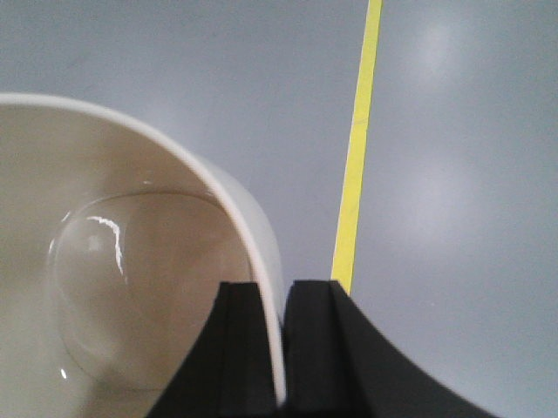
> Quick one: the white bin @ [114, 262] nearer the lens than the surface at [490, 297]? Return a boolean.
True
> Which is the more distant of the surface at [382, 237] and the surface at [284, 47]?
surface at [284, 47]
> Give me the range from the camera to the surface at [51, 386]. In m, please. Round it. Leave out the unit.
0.18
> What is the distance between the camera and the surface at [186, 369] (m)? Round it. Leave out the unit.
0.08
